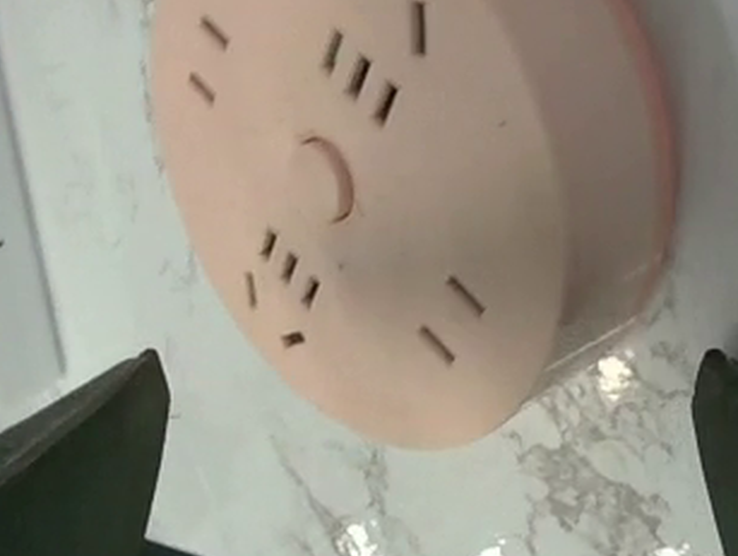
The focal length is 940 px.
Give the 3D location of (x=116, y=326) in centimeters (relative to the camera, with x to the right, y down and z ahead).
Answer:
(-8.3, 1.6, 31.9)

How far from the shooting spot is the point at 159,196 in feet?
0.864

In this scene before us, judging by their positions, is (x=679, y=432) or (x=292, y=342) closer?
(x=679, y=432)

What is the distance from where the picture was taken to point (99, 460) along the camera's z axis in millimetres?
124

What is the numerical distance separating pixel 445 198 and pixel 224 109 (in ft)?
0.177

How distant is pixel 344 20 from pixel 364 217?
32 mm

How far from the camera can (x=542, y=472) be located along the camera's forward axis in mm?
190

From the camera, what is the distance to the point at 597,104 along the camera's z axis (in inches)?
5.01

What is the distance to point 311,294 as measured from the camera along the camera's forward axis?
17.6cm

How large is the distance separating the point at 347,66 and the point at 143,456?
0.066m

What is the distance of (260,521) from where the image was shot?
293 millimetres

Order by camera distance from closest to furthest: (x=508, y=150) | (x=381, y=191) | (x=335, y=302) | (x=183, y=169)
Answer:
1. (x=508, y=150)
2. (x=381, y=191)
3. (x=335, y=302)
4. (x=183, y=169)

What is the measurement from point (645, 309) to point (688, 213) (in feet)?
0.067

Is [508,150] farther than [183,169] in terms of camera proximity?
No

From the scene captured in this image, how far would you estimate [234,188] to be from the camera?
17.9 centimetres

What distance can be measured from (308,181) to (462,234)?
3.3 cm

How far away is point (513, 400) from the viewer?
0.471 feet

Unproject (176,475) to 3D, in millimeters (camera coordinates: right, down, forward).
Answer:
(-65, 67, 327)

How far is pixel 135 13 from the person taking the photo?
238 millimetres

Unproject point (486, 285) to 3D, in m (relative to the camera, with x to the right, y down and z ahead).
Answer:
(0.018, 0.001, 0.138)

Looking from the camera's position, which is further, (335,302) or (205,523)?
(205,523)

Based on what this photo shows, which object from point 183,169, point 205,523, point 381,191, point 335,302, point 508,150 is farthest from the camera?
point 205,523

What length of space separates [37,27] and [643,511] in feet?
0.713
